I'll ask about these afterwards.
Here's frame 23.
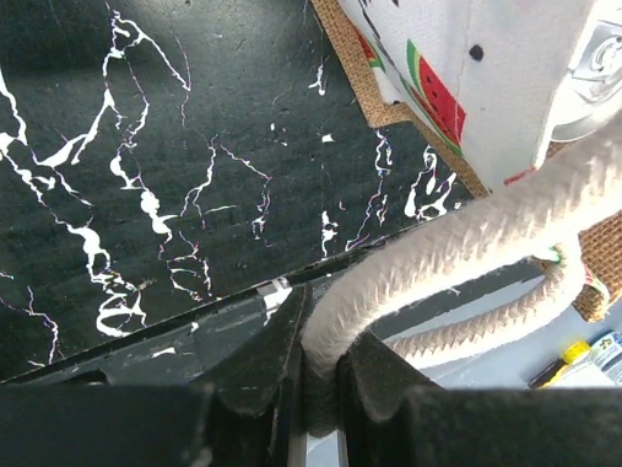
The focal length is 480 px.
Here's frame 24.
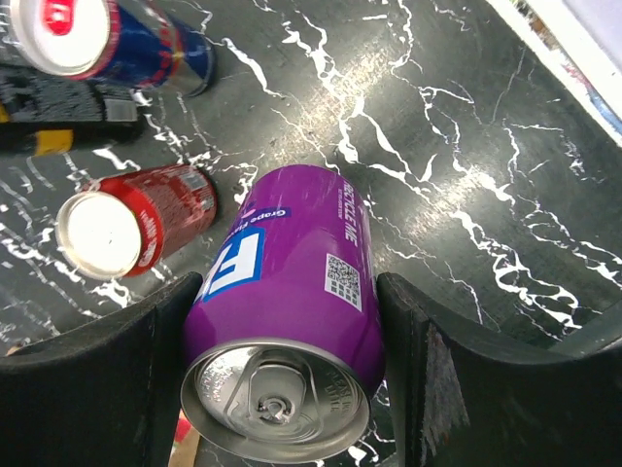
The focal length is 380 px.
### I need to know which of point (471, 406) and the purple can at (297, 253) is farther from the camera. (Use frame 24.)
purple can at (297, 253)

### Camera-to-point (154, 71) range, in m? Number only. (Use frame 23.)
0.196

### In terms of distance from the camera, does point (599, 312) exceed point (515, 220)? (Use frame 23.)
Yes

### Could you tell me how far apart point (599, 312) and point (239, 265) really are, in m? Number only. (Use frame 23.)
0.195

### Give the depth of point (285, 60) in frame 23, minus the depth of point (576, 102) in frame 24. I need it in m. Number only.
-0.056

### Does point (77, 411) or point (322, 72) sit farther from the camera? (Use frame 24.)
point (322, 72)

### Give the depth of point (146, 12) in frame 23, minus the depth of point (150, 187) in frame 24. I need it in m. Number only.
-0.063

